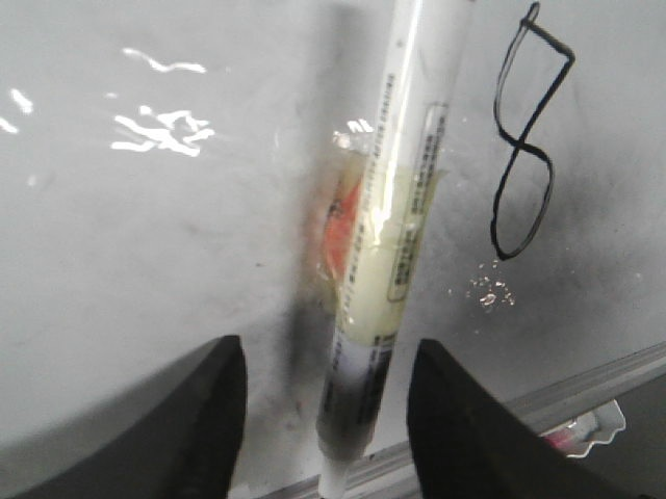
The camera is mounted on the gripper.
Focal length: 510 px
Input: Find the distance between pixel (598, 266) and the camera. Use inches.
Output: 9.2 in
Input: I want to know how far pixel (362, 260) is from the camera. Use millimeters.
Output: 100 mm
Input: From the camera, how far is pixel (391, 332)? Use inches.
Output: 4.1 in
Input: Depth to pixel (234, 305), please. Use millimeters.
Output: 112 mm
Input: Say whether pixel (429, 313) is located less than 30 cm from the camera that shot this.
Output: yes
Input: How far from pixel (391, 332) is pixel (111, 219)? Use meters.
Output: 0.057 m
